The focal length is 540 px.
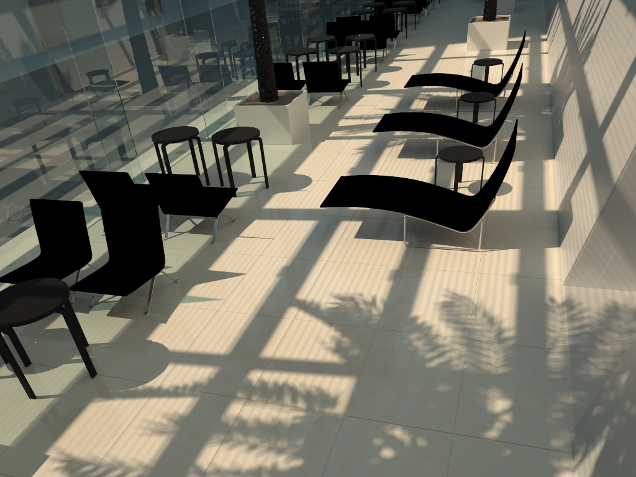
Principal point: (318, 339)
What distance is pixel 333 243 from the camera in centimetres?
641

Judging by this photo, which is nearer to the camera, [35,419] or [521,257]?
[35,419]

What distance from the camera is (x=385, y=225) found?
6.65 meters

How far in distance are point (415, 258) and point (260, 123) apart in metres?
4.85

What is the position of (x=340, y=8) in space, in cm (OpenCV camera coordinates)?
(64, -958, 1567)

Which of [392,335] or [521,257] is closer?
[392,335]

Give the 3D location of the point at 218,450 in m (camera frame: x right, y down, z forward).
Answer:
(-0.73, 0.82, 4.00)

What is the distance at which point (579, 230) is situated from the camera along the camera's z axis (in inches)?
208

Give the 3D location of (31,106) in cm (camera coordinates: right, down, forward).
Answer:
(-330, -268, 624)

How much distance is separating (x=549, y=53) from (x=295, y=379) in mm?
12086

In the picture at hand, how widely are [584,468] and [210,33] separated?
8.66 m

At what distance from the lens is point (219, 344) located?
198 inches

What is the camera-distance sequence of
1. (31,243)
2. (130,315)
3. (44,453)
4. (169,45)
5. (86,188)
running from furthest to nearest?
(169,45)
(86,188)
(31,243)
(130,315)
(44,453)

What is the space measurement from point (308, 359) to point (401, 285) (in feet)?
4.73

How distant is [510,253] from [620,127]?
4.99ft

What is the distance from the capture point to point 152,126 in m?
8.39

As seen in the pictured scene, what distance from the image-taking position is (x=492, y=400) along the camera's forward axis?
4163 mm

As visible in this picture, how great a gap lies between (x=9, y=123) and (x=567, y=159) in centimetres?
666

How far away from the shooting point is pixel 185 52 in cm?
899

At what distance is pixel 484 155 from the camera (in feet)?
26.9

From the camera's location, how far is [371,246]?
6.25m

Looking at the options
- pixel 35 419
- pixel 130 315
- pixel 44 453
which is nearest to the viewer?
pixel 44 453

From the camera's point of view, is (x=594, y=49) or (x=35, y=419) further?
(x=594, y=49)
